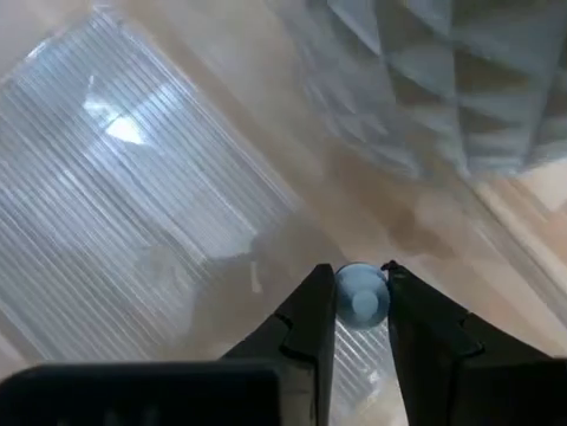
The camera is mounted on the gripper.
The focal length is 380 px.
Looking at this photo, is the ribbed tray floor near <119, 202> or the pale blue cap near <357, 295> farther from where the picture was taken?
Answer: ribbed tray floor
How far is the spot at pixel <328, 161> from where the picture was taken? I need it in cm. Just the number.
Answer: 16.5
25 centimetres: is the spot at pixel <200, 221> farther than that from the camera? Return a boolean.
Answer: False
